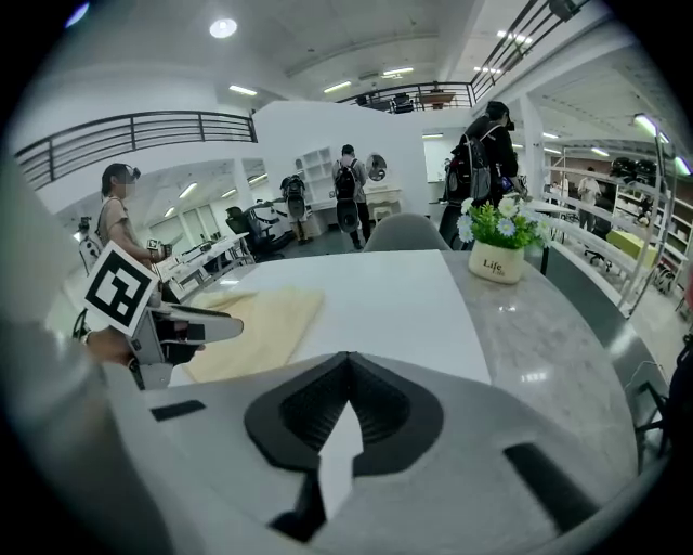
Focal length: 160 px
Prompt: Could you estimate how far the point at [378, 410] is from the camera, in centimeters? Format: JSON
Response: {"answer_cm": 7.1}

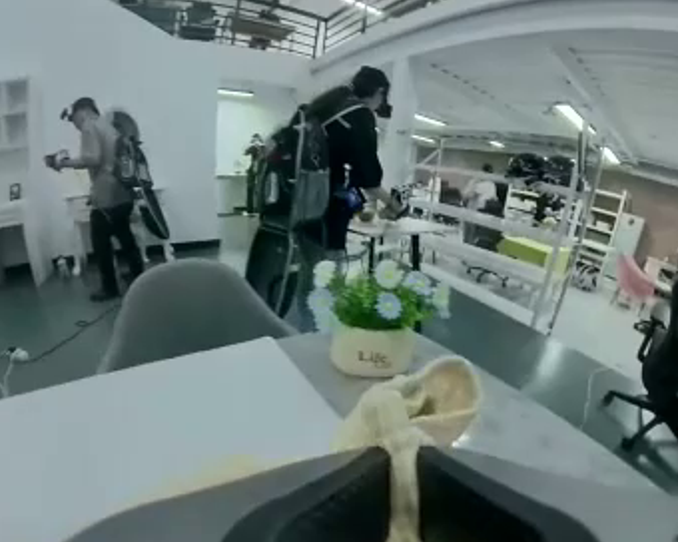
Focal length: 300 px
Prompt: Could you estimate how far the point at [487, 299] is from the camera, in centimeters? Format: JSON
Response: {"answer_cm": 263.8}

